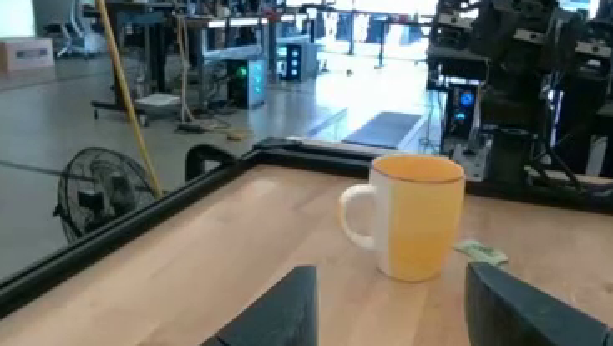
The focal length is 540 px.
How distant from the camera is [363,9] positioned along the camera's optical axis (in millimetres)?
5073

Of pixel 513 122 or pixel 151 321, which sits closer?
pixel 151 321

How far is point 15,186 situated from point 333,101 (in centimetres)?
279.5

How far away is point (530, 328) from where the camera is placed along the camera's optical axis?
0.075 meters

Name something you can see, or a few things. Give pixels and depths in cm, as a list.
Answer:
- orange mug [413, 216]: 46.4 cm

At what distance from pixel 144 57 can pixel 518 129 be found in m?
4.895

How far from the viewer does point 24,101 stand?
5.368 m

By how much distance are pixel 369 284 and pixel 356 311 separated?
0.048m

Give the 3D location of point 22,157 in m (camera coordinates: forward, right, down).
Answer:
(3.777, -1.919, -0.099)

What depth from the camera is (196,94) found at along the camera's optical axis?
5190mm

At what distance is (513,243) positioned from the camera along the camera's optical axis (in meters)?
0.581

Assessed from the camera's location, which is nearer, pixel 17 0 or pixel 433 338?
pixel 433 338

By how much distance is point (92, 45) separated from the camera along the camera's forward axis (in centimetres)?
660.1

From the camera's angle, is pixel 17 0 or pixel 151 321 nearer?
pixel 151 321

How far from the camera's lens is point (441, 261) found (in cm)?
49.8

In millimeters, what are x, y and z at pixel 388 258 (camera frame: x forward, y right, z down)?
(492, 76, 78)

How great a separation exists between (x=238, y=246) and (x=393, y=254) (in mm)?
164

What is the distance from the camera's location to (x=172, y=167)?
368.4cm
